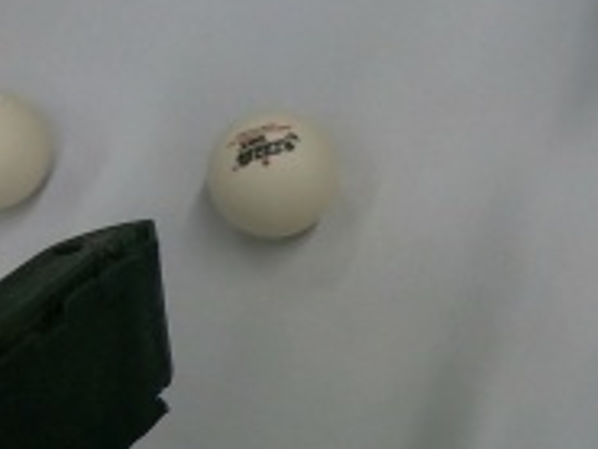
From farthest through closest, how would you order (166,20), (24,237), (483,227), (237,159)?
(166,20)
(24,237)
(483,227)
(237,159)

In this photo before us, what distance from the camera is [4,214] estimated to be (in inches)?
10.25

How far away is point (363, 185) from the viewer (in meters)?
0.244

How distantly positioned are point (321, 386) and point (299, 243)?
0.048 metres

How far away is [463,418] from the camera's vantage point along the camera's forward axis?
8.44 inches

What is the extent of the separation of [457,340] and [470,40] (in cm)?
11.3

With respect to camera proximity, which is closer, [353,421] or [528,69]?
[353,421]

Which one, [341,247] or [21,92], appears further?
[21,92]

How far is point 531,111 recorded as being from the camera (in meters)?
0.244

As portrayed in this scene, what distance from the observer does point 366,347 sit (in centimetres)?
22.6

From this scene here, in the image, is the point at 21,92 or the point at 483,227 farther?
the point at 21,92

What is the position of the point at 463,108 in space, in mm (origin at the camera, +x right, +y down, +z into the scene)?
(60, -42, 248)

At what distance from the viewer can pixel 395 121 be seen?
0.250 metres

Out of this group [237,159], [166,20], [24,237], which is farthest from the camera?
[166,20]

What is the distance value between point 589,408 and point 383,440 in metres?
0.066

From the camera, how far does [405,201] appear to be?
0.788 feet

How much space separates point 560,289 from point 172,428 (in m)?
0.131

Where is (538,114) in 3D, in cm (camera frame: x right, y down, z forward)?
(8.6, -4.0, 24.3)

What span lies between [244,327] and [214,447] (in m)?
0.037

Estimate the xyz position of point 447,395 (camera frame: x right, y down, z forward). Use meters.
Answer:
(0.047, 0.054, 0.217)

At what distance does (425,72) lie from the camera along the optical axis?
25.5 centimetres

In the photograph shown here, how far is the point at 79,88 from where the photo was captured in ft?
0.895

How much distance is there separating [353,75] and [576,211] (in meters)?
0.095
